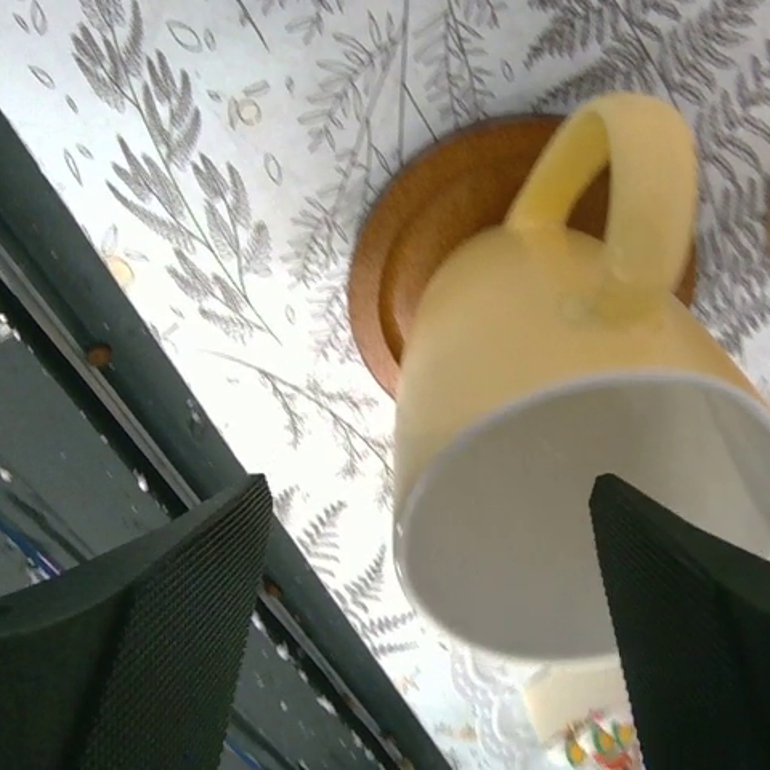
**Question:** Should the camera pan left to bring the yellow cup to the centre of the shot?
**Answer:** no

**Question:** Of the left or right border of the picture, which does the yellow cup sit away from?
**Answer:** left

